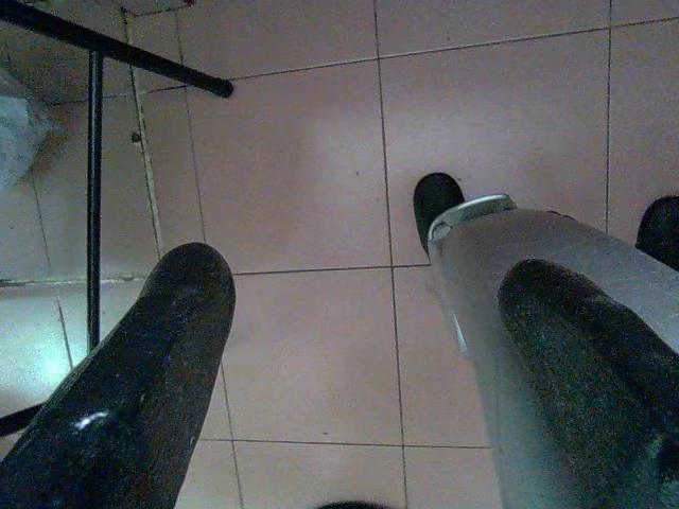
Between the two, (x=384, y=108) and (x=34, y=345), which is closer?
(x=384, y=108)

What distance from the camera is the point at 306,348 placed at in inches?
26.96

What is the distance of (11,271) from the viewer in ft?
2.431

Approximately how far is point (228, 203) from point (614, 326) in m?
0.629

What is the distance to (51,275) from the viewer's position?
2.380 ft

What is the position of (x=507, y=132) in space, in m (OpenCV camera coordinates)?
(0.220, -0.165, 0.568)

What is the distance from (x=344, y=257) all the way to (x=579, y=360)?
0.570 meters

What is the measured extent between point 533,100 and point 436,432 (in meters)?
0.506

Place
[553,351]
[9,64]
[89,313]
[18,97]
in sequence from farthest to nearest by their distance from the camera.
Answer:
[9,64] > [18,97] > [89,313] > [553,351]

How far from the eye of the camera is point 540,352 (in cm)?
8.8

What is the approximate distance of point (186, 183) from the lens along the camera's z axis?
2.156ft

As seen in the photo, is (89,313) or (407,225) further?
(407,225)

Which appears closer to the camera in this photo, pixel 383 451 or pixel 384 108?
pixel 384 108

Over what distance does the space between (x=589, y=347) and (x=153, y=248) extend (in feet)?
2.311

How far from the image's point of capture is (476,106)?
56.8cm

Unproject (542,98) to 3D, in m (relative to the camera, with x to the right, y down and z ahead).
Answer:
(0.260, -0.205, 0.553)

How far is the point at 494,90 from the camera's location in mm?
561

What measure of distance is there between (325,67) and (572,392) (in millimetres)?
598

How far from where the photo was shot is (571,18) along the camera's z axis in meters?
0.533

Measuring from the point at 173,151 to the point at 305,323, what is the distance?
33.6 centimetres

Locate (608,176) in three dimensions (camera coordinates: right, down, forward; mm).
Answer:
(347, -103, 555)

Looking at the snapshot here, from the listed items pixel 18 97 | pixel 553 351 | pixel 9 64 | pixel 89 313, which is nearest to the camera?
pixel 553 351

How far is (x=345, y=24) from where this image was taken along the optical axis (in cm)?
58.1
